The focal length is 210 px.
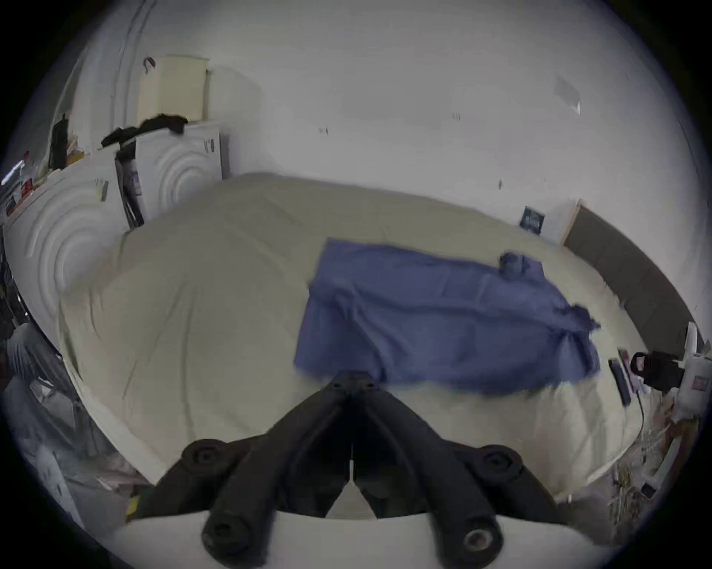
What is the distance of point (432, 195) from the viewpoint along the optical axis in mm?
1002

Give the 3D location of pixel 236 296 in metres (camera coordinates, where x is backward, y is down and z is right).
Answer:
(-0.290, 0.018, -0.185)

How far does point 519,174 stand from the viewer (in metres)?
0.812

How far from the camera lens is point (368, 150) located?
919 millimetres

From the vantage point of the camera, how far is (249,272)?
1.101 feet

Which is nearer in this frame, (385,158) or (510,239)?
(510,239)

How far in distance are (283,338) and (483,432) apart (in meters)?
0.270

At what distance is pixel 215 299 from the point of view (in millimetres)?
279

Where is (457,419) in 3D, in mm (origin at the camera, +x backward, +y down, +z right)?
(-189, 152, 114)

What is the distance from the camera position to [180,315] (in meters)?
0.245

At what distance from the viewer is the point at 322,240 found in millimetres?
447

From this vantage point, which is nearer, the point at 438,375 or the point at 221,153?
the point at 438,375

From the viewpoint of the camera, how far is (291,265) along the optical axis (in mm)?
366

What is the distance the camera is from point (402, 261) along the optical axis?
400mm

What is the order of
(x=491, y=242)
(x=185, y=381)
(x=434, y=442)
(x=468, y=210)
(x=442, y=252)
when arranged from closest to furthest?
(x=434, y=442)
(x=185, y=381)
(x=442, y=252)
(x=491, y=242)
(x=468, y=210)

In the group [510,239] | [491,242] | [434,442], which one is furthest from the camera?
[510,239]

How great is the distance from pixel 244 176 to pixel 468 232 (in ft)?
3.607

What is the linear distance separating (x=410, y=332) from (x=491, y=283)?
0.249 m

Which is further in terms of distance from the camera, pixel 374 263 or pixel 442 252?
pixel 442 252

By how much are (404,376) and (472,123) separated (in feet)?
3.791

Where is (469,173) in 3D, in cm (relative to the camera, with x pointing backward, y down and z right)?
(-89.0, -58.1, 58.6)

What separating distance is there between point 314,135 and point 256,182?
1.318 feet

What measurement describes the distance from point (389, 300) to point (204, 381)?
0.912 feet
